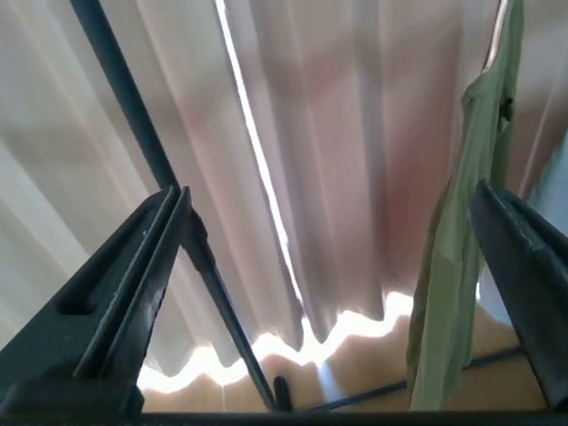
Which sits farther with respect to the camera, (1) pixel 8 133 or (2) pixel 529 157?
(2) pixel 529 157

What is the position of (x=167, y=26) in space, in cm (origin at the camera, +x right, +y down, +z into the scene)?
(-14.4, -23.2, 48.3)

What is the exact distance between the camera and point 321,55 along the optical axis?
542 mm

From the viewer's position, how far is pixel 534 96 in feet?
2.140

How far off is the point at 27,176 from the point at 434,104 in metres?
0.647

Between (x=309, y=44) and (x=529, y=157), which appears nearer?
(x=309, y=44)

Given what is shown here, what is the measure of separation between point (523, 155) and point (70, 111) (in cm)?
79.8

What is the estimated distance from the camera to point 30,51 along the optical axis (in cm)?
47.7

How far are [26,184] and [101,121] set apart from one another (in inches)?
6.48

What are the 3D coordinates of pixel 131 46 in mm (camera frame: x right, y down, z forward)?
(-190, -209, 490)

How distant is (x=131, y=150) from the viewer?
594mm

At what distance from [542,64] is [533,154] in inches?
7.70

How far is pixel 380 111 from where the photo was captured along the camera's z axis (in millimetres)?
621

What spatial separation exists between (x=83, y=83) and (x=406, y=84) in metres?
0.465

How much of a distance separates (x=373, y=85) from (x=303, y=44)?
0.132 metres

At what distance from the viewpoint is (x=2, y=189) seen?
1.953 ft

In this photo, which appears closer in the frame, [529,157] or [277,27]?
[277,27]

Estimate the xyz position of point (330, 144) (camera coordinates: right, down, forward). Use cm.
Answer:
(7.9, -11.4, 64.4)

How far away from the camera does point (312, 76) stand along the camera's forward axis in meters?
0.561

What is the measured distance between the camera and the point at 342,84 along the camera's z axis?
0.578 meters

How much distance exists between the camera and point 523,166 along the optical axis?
773 millimetres
